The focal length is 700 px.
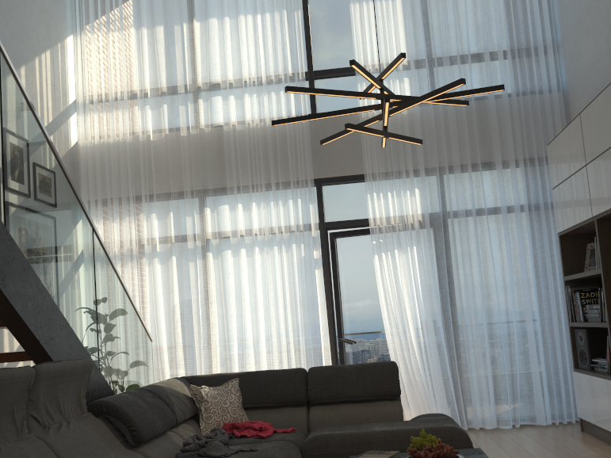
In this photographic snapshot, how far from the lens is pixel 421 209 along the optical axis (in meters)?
6.60

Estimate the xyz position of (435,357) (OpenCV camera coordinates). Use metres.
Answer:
(1.18, 1.17, 6.35)

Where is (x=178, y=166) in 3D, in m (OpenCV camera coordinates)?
(-1.26, -0.62, 6.98)

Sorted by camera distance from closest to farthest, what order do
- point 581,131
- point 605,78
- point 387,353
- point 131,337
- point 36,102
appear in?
point 131,337 < point 581,131 < point 605,78 < point 36,102 < point 387,353

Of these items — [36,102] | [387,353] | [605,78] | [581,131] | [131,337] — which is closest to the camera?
[131,337]

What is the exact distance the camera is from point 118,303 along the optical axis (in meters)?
4.58

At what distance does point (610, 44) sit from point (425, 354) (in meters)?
2.99

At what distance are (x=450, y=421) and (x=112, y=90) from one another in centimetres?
464

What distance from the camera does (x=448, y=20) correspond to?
6848mm

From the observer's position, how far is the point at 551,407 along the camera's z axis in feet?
20.9

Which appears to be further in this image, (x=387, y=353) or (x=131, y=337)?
(x=387, y=353)

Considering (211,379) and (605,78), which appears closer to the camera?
(211,379)

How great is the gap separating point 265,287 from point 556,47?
3.57 metres

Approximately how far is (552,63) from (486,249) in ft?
6.08

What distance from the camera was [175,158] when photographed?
6893 millimetres

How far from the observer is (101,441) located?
11.0ft

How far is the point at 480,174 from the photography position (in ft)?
21.6

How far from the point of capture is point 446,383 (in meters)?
6.33

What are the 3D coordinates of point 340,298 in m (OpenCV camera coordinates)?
(0.35, 0.70, 7.03)

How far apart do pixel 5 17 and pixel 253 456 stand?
433 cm

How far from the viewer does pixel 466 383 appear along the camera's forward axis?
6442 millimetres

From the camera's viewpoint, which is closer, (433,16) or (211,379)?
(211,379)

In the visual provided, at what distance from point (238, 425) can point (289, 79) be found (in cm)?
378
